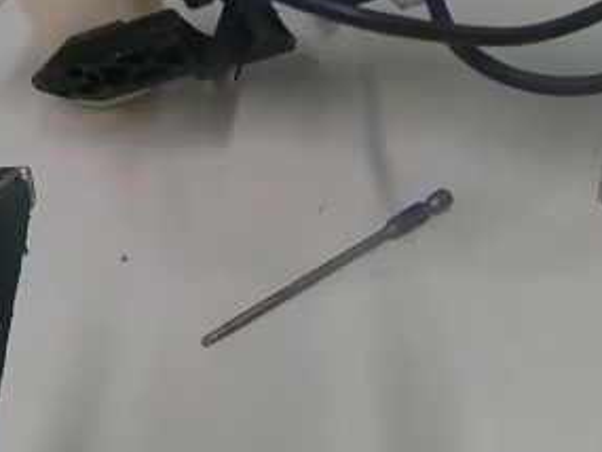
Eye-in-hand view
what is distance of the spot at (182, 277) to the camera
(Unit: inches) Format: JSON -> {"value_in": 10.7}
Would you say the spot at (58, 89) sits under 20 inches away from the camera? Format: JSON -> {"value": true}
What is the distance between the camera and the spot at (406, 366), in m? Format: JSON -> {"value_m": 0.240}
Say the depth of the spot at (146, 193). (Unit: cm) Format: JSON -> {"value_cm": 30.3}
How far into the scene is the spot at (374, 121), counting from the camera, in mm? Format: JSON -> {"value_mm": 325}
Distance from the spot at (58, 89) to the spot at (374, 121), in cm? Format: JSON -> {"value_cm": 12.8}
